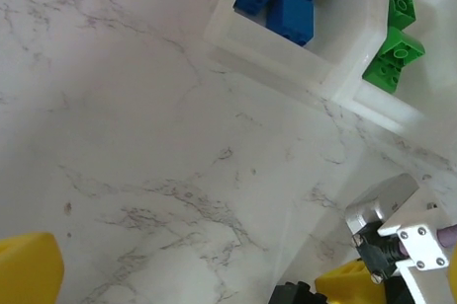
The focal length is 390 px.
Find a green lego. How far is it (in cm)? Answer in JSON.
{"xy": [401, 2], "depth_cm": 40.6}
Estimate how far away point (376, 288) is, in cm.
24.9
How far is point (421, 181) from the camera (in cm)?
39.3
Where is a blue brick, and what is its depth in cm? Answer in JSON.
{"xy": [290, 13], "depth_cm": 33.5}
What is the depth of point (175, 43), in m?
0.312
